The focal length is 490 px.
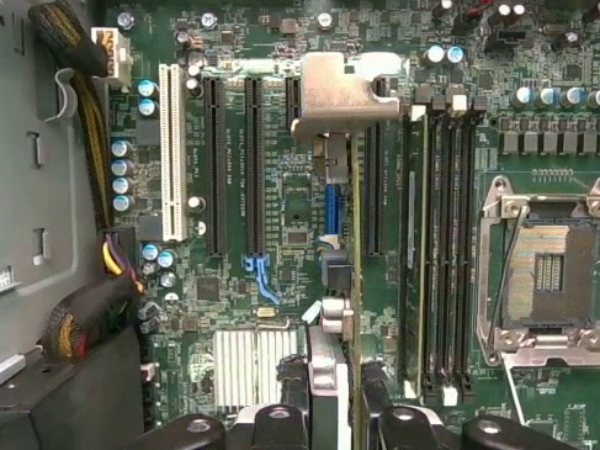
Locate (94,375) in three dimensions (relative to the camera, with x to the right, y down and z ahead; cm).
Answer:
(-8.0, 5.8, 18.6)

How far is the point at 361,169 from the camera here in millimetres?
253

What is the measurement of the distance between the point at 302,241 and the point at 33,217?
0.12 meters

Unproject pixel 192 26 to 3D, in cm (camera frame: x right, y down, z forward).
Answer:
(-5.4, -10.0, 24.6)

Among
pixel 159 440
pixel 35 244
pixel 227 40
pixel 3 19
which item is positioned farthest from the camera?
pixel 227 40

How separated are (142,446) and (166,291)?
0.561ft

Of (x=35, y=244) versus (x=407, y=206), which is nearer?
(x=35, y=244)

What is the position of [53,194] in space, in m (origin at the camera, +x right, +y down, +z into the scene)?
(-0.106, -0.013, 0.208)

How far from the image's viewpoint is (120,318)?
230 millimetres

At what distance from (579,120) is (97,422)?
26.9cm

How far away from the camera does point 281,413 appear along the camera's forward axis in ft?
0.36

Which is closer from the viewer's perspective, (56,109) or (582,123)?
(56,109)

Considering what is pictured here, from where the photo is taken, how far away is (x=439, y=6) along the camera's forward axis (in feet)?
0.78

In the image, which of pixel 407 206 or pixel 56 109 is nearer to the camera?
pixel 56 109

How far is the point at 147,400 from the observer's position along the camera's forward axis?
0.837ft

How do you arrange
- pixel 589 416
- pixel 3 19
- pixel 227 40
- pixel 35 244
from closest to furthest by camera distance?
1. pixel 3 19
2. pixel 35 244
3. pixel 227 40
4. pixel 589 416

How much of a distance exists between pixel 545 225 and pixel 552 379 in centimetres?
8.7

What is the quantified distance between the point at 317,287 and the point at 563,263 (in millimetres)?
133

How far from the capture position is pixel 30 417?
143 millimetres

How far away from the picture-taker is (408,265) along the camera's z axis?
0.24 meters

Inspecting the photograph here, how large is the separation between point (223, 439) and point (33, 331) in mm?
127

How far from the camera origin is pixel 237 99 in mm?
249

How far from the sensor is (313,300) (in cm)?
25.8
